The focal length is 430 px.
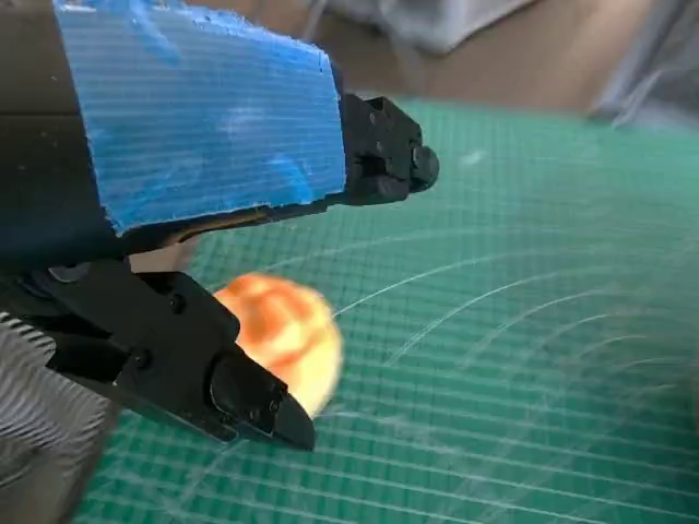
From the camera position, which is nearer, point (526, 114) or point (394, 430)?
point (394, 430)

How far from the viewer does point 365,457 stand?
0.204 m

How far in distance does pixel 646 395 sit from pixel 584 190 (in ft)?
0.448

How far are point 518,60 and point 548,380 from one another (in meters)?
1.167

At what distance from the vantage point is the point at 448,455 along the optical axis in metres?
0.204

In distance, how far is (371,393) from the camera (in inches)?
8.71

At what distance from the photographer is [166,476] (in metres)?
0.203

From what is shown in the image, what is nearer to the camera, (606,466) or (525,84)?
(606,466)

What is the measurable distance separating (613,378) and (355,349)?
0.442ft

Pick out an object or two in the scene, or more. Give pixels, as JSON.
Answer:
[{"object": "orange bun", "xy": [284, 333]}]

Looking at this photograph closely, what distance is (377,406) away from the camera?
0.217 meters

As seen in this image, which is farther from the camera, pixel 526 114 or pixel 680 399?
pixel 526 114

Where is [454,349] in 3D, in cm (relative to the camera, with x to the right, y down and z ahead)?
(5.8, 4.6, 23.2)

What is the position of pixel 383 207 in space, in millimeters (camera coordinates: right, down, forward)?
(23, -38, 284)

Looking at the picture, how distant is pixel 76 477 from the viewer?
204 mm

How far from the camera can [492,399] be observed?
217 mm

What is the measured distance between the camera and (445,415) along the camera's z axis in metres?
0.214

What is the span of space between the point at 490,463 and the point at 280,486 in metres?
0.100
